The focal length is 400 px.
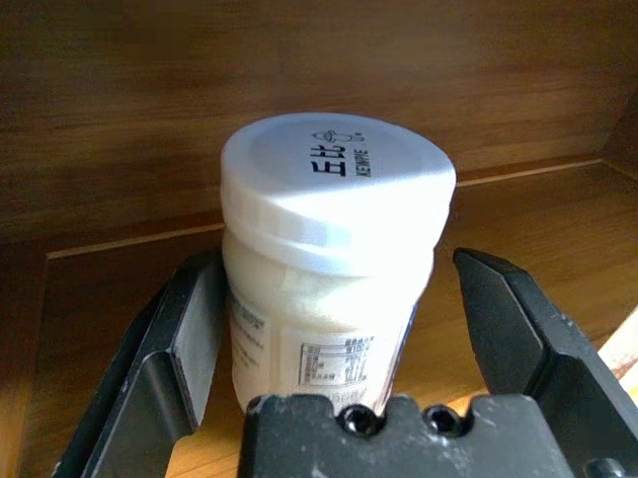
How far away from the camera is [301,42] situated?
193 mm

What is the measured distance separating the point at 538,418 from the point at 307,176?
5.8cm

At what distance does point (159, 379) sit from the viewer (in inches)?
2.74

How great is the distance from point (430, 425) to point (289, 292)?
37mm

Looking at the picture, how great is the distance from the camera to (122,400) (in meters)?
0.062

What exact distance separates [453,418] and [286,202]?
0.047 metres

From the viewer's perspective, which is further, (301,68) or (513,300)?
(301,68)

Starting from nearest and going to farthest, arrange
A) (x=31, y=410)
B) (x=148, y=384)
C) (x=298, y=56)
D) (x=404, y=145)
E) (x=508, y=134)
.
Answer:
1. (x=148, y=384)
2. (x=404, y=145)
3. (x=31, y=410)
4. (x=298, y=56)
5. (x=508, y=134)

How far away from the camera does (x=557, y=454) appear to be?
55mm

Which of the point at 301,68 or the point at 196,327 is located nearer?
the point at 196,327

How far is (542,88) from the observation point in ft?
0.914

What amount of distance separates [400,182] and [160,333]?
0.181 ft

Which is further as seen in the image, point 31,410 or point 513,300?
point 31,410

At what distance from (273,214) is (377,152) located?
31mm

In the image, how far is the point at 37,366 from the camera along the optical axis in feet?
0.480

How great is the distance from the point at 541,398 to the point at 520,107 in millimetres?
262

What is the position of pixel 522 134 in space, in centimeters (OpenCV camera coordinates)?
(15.2, -7.9, 29.7)

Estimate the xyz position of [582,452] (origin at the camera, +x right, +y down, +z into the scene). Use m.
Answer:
(0.045, 0.036, 0.066)

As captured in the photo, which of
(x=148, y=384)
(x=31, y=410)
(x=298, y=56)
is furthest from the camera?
(x=298, y=56)

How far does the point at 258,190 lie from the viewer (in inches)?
3.07

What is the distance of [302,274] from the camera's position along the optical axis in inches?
3.22

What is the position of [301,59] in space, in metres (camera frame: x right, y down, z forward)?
(-0.009, -0.090, 0.198)

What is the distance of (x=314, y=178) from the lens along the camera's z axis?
8.1 cm
